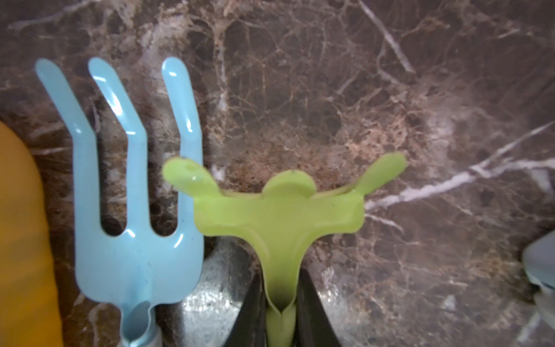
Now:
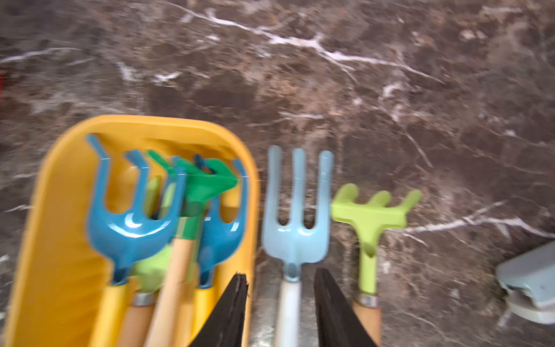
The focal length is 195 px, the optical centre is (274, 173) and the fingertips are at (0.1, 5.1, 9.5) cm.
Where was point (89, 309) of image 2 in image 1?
out of view
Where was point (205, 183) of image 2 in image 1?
out of view
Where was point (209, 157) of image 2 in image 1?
out of view
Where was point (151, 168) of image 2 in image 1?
out of view
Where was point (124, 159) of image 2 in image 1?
out of view
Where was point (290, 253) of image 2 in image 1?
[133, 287]
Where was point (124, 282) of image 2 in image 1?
out of view
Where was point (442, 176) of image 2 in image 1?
[432, 90]
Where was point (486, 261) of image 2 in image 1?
[506, 241]
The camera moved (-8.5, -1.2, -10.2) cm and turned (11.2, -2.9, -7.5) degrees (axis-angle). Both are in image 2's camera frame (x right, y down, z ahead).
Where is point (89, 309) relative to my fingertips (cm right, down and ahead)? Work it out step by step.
In image 1: out of view, so can't triangulate
Depth by eye ≈ 17.7 cm
Right of the camera ≈ -17.0 cm
Down from the camera ≈ 11.6 cm
Offset = (right, down, depth) − fingertips = (-17.0, 11.6, 17.7) − (0.1, 5.1, 9.5) = (-17.1, 6.5, 8.2) cm
Between the fingers? no
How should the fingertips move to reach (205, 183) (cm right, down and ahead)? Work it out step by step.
In image 1: out of view, so can't triangulate
Depth by eye ≈ 18.5 cm
Right of the camera ≈ -6.6 cm
Down from the camera ≈ 0.8 cm
Offset = (right, down, depth) − fingertips = (-6.6, 0.8, 18.5) − (0.1, 5.1, 9.5) = (-6.7, -4.3, 9.0) cm
Between the fingers? no
